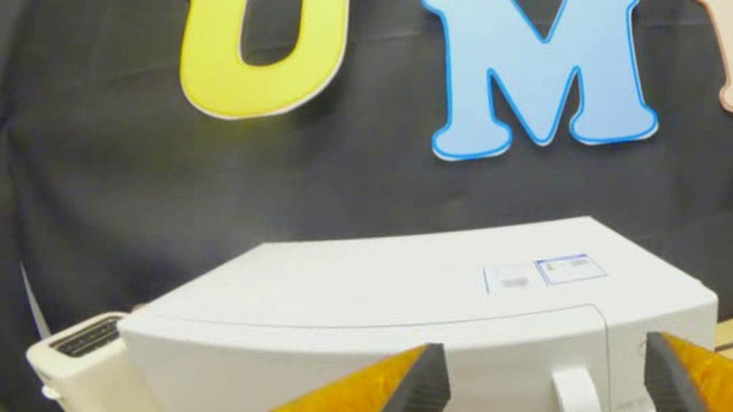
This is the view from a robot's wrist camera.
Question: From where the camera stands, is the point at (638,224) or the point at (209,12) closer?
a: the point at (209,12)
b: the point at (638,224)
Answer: b

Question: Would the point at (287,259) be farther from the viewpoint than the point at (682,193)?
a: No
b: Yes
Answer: a

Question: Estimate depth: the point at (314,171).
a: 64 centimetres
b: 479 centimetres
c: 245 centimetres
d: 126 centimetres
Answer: a

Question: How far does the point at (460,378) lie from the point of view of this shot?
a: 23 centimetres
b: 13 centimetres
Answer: a

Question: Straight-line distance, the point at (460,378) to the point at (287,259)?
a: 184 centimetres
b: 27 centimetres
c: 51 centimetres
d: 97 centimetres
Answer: b

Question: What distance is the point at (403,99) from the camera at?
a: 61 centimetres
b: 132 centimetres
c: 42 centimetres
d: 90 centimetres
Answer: a

